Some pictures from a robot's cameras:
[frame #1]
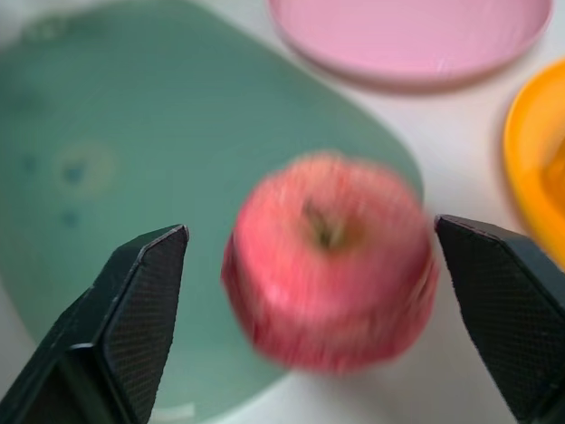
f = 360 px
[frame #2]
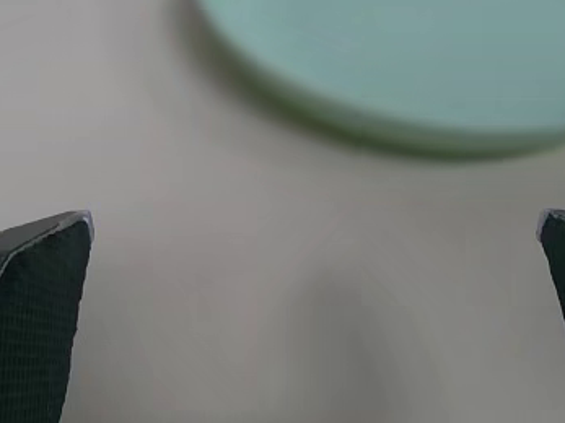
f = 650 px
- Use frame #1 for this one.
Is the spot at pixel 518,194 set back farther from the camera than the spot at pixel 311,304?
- Yes.
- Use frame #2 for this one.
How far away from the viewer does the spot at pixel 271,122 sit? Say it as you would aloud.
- Twenty-one centimetres.
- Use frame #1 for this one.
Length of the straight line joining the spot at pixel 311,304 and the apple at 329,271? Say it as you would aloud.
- One centimetre.
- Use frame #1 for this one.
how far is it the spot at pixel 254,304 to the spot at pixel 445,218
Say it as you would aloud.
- Six centimetres.
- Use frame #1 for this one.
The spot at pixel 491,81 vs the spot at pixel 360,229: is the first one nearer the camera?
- No.
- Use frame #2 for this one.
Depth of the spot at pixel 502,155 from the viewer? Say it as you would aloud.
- Twenty-one centimetres.
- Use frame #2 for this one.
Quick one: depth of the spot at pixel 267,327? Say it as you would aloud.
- Sixteen centimetres.
